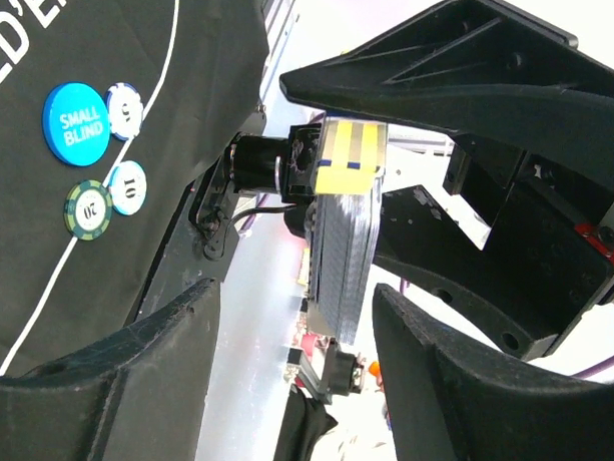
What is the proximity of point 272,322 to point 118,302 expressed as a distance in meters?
0.412

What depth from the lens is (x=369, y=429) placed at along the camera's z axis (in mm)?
1185

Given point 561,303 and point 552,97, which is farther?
point 561,303

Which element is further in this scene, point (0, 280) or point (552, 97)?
point (0, 280)

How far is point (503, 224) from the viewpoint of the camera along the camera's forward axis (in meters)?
0.183

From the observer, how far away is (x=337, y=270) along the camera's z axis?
12.7cm

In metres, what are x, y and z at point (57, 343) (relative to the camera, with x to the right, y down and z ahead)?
(-0.161, 0.073, 0.273)

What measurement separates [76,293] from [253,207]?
0.873 feet

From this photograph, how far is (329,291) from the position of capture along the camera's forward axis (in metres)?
0.133

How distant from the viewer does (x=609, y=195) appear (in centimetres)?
14.6

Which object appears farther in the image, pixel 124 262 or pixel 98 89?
pixel 124 262

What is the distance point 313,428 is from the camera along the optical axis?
1.092 metres

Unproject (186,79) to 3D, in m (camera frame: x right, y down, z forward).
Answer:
(-0.106, -0.133, 0.382)

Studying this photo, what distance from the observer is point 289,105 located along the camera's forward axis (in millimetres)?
674

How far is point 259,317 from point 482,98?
1.849ft

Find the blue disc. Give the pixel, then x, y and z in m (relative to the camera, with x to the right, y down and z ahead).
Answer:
[75,124], at (-0.142, -0.065, 0.262)

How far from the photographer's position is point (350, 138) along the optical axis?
136 millimetres

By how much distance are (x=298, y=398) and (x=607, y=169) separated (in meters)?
1.060
